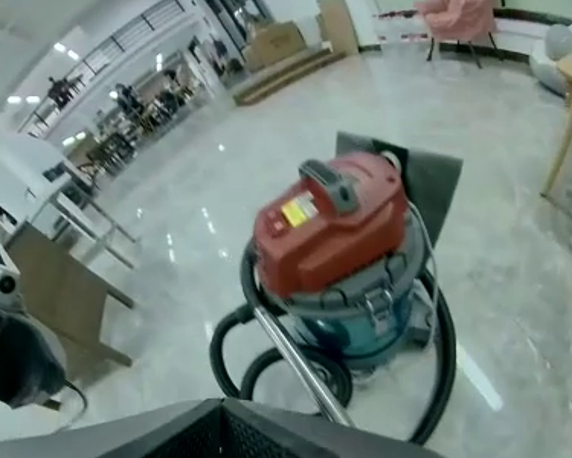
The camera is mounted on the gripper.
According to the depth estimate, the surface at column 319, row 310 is 362 mm from the camera.
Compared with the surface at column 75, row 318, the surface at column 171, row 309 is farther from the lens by 299 mm.
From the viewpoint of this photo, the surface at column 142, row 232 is 1763 mm away.
